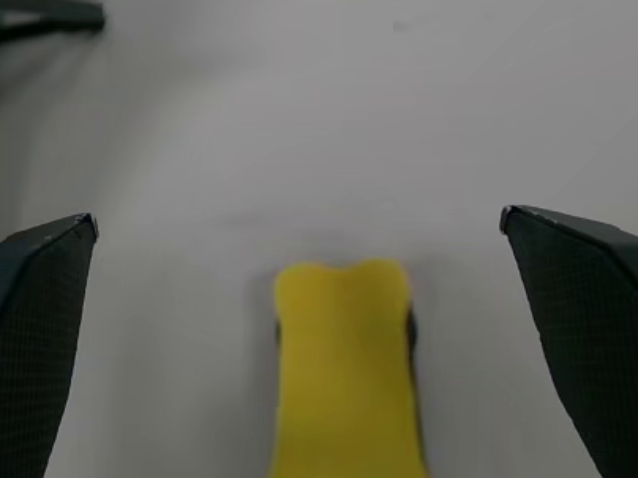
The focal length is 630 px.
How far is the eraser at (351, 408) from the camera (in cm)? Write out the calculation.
Physical size ≈ 3.5 cm
Opposite edges: (277, 408), (419, 408)
Apparent size = 419 - 277 = 142 px
Depth = focal length · physical size / apparent size = 630 · 3.5 / 142 = 15.5 cm
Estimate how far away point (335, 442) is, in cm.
14.7
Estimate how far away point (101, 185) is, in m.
0.226
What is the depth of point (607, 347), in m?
0.075
